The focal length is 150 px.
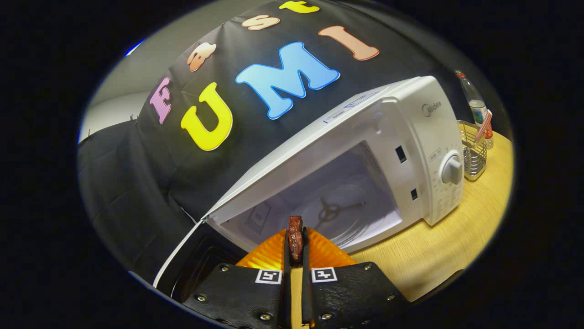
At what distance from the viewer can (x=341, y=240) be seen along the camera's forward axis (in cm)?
24.3

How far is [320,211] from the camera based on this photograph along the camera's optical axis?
36.1 centimetres

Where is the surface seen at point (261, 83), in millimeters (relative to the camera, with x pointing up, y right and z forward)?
(400, -142, 497)

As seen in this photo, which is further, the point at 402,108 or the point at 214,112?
the point at 214,112

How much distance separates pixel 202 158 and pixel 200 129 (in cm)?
16.7

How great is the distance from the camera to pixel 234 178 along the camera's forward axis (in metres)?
0.649

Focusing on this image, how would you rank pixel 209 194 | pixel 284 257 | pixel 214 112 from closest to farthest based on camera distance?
pixel 284 257
pixel 214 112
pixel 209 194

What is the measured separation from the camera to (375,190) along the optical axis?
29.3cm

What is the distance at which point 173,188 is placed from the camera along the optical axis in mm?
672

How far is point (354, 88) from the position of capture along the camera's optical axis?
0.472 m

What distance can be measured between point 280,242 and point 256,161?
1.794ft

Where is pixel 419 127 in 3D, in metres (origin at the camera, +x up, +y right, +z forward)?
(0.044, 0.109, 0.094)

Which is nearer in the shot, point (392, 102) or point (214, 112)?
point (392, 102)

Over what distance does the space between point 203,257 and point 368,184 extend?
0.371 metres

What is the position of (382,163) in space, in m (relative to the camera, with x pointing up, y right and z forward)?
(0.008, 0.090, 0.139)

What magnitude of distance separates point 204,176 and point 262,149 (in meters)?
0.357

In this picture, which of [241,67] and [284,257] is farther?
[241,67]

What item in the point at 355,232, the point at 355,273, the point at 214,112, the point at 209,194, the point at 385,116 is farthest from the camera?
the point at 209,194

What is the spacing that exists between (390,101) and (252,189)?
170mm

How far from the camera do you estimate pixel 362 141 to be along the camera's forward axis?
13.1 cm

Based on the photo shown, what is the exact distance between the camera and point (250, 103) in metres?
0.533

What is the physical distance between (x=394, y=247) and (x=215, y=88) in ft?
2.832

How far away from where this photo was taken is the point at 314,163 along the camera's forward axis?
0.139 meters
